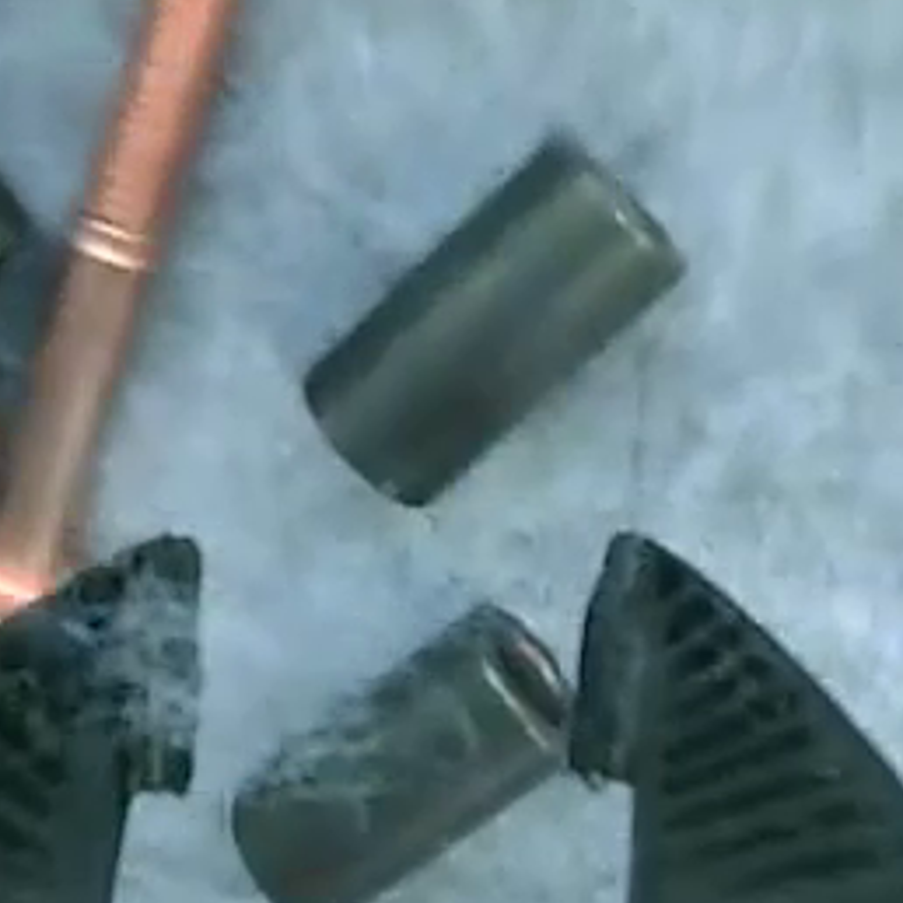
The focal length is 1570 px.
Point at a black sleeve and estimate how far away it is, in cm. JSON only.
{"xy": [400, 761], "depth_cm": 15.3}
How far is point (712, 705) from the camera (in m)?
0.106
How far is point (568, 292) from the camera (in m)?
0.142
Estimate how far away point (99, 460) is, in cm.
16.5
